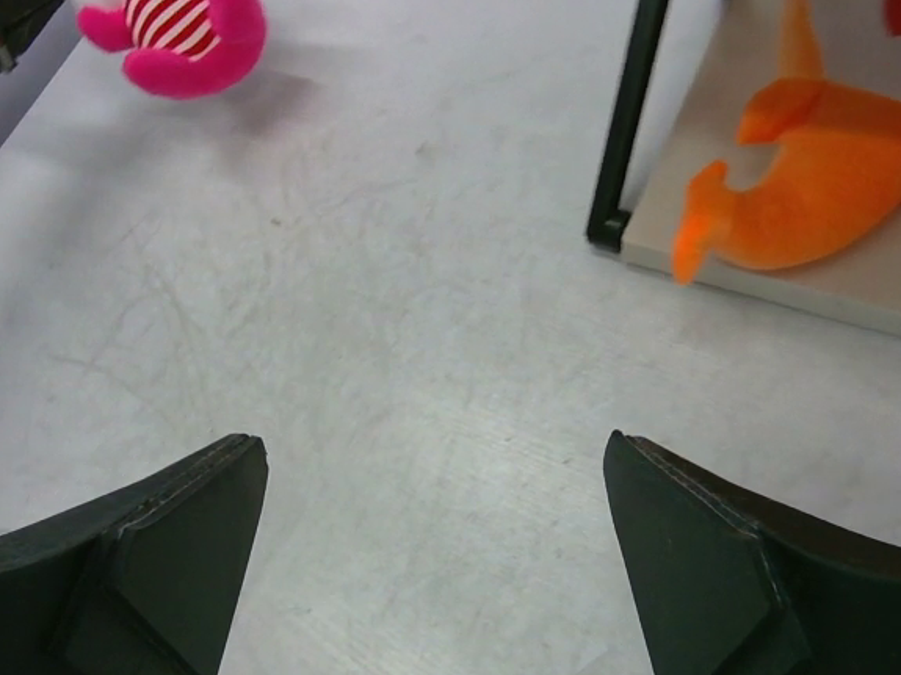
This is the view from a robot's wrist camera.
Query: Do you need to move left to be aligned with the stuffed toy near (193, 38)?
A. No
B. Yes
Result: B.
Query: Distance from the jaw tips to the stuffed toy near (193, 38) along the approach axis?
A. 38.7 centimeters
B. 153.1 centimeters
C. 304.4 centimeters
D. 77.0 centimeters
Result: A.
